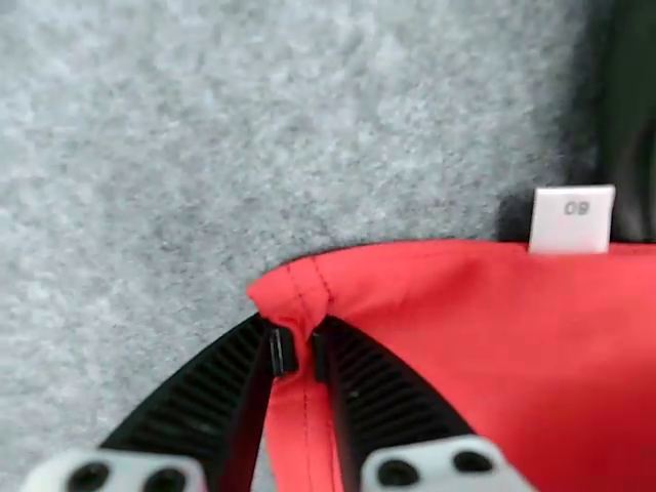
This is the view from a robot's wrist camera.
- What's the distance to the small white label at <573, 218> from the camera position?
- ~0.10 m
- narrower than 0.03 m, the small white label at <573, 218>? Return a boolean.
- true
